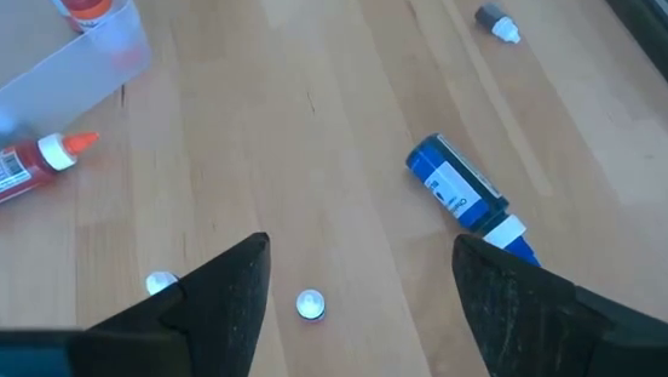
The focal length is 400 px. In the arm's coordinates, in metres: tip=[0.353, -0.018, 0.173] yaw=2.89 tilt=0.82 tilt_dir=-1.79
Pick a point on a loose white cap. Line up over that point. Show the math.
Loose white cap: at (310, 302)
Spot straight below the gripper: (346, 339)
Error right in the picture ≈ -0.022 m
Error up in the picture ≈ 0.018 m
Picture right, in the arm's axes = (cos(yaw), sin(yaw)) = (cos(2.89), sin(2.89)) = (-0.969, 0.249)
Picture up, in the arm's axes = (-sin(yaw), cos(yaw)) = (-0.249, -0.969)
Move = error right × picture right + error up × picture up = -0.022 × (-0.969, 0.249) + 0.018 × (-0.249, -0.969) = (0.017, -0.023) m
Target = tip + move = (0.353, -0.018) + (0.017, -0.023) = (0.370, -0.041) m
Distance to move = √(0.017² + (-0.023)²) = 0.029 m
Lined up already (within 0.02 m)? 0.029 ≥ 0.02, so no
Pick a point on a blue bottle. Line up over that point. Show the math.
Blue bottle: at (460, 196)
Spot straight below the gripper: (346, 339)
Error right in the picture ≈ 0.084 m
Error up in the picture ≈ 0.092 m
Picture right, in the arm's axes = (cos(yaw), sin(yaw)) = (cos(2.89), sin(2.89)) = (-0.969, 0.249)
Picture up, in the arm's axes = (-sin(yaw), cos(yaw)) = (-0.249, -0.969)
Move = error right × picture right + error up × picture up = 0.084 × (-0.969, 0.249) + 0.092 × (-0.249, -0.969) = (-0.104, -0.068) m
Target = tip + move = (0.353, -0.018) + (-0.104, -0.068) = (0.249, -0.086) m
Distance to move = √((-0.104)² + (-0.068)²) = 0.124 m
Lined up already (within 0.02 m)? 0.124 ≥ 0.02, so no
